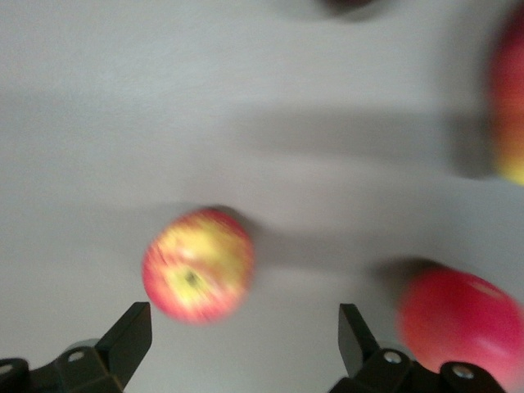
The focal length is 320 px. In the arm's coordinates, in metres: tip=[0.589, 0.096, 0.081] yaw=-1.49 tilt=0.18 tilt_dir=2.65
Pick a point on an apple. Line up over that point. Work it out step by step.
Apple: at (197, 266)
Going straight down, the gripper lands at: (262, 252)
Offset right in the picture: about -0.032 m
Offset up in the picture: about 0.016 m (measured parallel to the ground, though from here the point appears below the landing spot)
Picture right, in the arm's axes = (cos(yaw), sin(yaw)) = (cos(-1.49), sin(-1.49)) = (0.081, -0.997)
Picture up, in the arm's axes = (-sin(yaw), cos(yaw)) = (0.997, 0.081)
Move = offset right * picture right + offset up * picture up = -0.032 * (0.081, -0.997) + 0.016 * (0.997, 0.081) = (0.013, 0.033) m
Goal = tip + move = (0.589, 0.096) + (0.013, 0.033) = (0.602, 0.129) m
Distance to move = sqrt(0.013^2 + 0.033^2) = 0.035 m
Already lined up (within 0.02 m)? 0.035 >= 0.02, so no
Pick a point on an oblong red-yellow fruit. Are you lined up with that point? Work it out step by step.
Oblong red-yellow fruit: at (506, 70)
Going straight down, the gripper lands at: (262, 252)
Offset right in the picture: about 0.151 m
Offset up in the picture: about 0.127 m
Picture right, in the arm's axes = (cos(yaw), sin(yaw)) = (cos(-1.49), sin(-1.49)) = (0.081, -0.997)
Picture up, in the arm's axes = (-sin(yaw), cos(yaw)) = (0.997, 0.081)
Move = offset right * picture right + offset up * picture up = 0.151 * (0.081, -0.997) + 0.127 * (0.997, 0.081) = (0.139, -0.140) m
Goal = tip + move = (0.589, 0.096) + (0.139, -0.140) = (0.728, -0.044) m
Distance to move = sqrt(0.139^2 + (-0.140)^2) = 0.197 m
Lined up (within 0.02 m)? 0.197 >= 0.02, so no
